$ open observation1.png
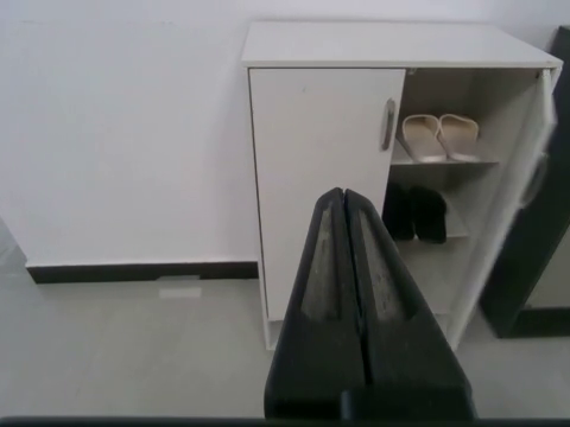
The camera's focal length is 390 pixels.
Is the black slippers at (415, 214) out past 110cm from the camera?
No.
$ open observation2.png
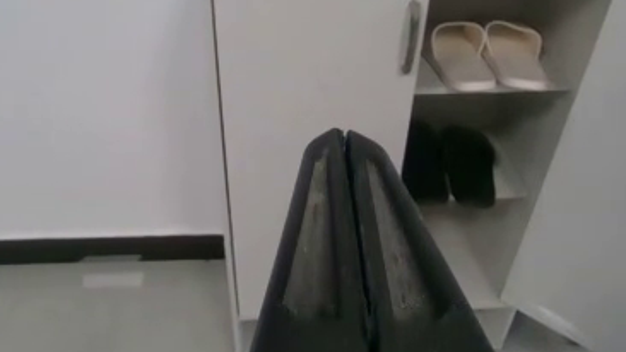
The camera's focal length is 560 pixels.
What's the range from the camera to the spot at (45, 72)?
About 78.1cm.
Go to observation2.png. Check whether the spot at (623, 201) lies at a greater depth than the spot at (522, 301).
No.
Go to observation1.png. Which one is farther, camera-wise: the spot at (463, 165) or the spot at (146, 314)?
The spot at (146, 314).
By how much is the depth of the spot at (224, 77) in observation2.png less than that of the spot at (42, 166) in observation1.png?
27.1cm.
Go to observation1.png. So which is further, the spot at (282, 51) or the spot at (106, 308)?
The spot at (106, 308).
